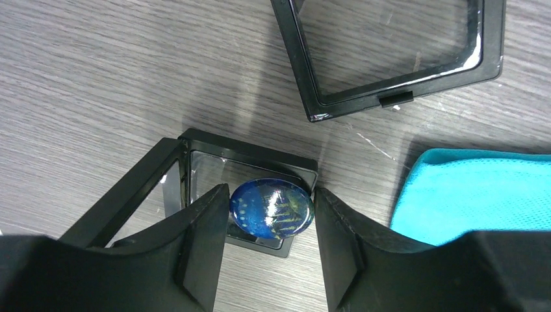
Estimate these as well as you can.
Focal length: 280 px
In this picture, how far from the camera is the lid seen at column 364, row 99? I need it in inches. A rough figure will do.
Looks like 4 in.
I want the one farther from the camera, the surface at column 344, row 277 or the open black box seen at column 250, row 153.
My answer is the open black box seen at column 250, row 153.
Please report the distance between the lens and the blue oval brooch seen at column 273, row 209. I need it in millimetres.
Estimated at 141 mm.
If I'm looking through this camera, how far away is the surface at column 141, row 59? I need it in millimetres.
I'd estimate 126 mm.
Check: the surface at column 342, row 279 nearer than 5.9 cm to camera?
no
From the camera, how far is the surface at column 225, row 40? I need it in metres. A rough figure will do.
0.12 m.
